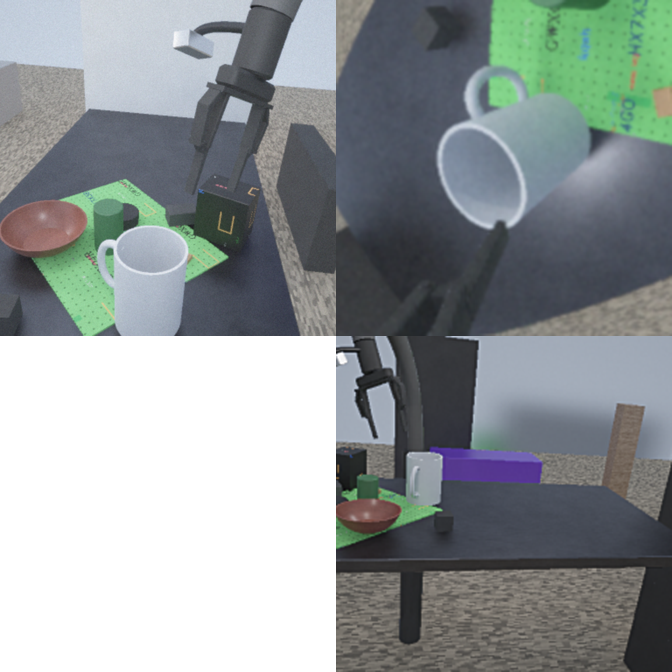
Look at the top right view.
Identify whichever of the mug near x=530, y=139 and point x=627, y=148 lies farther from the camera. Point x=627, y=148.
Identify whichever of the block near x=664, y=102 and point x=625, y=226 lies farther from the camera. Point x=625, y=226.
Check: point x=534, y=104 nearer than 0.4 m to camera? Yep.
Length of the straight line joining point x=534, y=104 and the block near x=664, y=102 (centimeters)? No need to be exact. Around 11 cm.
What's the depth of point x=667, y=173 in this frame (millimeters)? Around 298 mm.
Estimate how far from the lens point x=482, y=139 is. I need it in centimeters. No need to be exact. Around 33 cm.
